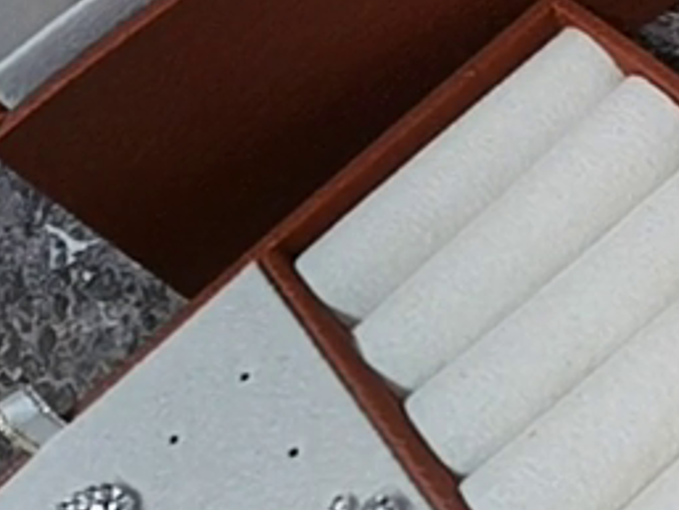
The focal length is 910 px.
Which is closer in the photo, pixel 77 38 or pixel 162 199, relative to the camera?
pixel 77 38

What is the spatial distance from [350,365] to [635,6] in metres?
0.082

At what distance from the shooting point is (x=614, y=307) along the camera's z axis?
0.110 metres

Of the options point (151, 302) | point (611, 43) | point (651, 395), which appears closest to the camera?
point (651, 395)

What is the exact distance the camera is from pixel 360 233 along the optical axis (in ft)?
0.433

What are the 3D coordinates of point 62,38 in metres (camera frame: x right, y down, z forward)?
(-0.038, -0.031, 0.119)

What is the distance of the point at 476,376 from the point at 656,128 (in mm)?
42

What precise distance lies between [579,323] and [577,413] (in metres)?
0.012

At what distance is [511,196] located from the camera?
12.4cm

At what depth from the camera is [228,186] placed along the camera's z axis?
14.6cm

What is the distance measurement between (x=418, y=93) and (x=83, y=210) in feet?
0.187

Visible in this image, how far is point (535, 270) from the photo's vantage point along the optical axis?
0.118 meters

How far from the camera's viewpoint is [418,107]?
0.135 metres

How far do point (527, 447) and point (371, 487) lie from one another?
0.020m

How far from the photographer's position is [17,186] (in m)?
0.210

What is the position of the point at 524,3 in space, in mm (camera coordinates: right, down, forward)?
(30, -40, 140)

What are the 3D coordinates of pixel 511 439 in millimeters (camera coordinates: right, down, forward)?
(21, 23, 109)

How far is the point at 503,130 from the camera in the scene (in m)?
0.130

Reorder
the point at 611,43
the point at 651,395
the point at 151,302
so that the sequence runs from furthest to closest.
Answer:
the point at 151,302
the point at 611,43
the point at 651,395

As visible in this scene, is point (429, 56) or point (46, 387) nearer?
point (429, 56)

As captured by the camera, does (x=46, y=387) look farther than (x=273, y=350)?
Yes

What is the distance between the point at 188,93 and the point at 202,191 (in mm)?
21

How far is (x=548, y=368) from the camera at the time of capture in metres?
0.110
